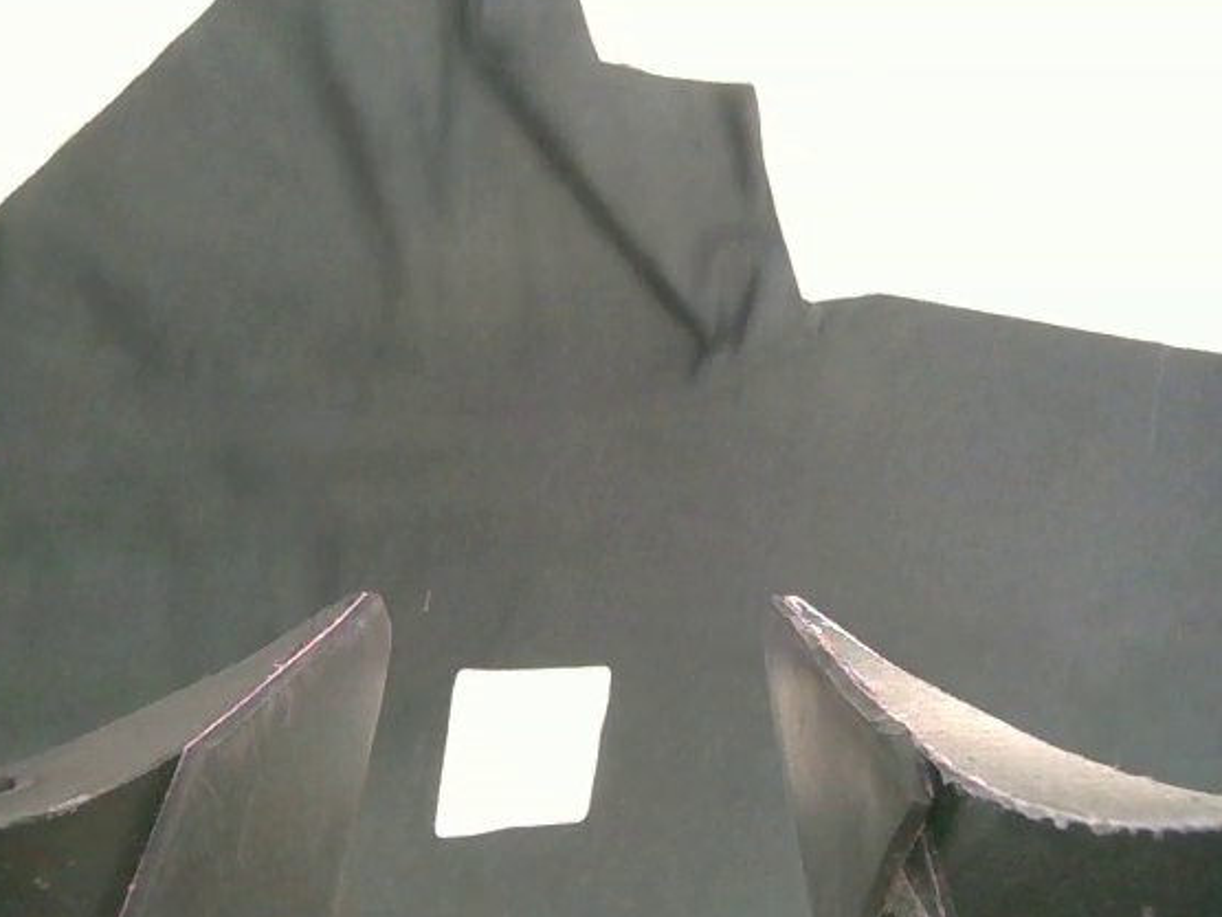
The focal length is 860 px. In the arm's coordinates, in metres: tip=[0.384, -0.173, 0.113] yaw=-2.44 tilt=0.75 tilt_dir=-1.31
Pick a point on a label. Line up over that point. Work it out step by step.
Label: at (524, 753)
Where the gripper would land: (452, 499)
Error right in the picture ~ 0.020 m
Error up in the picture ~ -0.083 m
Picture right, in the arm's axes = (cos(yaw), sin(yaw)) = (cos(-2.44), sin(-2.44)) = (-0.764, -0.645)
Picture up, in the arm's axes = (-sin(yaw), cos(yaw)) = (0.645, -0.764)
Move = error right * picture right + error up * picture up = 0.020 * (-0.764, -0.645) + (-0.083) * (0.645, -0.764) = (-0.069, 0.051) m
Goal = tip + move = (0.384, -0.173) + (-0.069, 0.051) = (0.315, -0.122) m
Length of the move = sqrt((-0.069)**2 + 0.051**2) = 0.086 m
Lined up to begin with (within 0.02 m)? 0.086 >= 0.02, so no
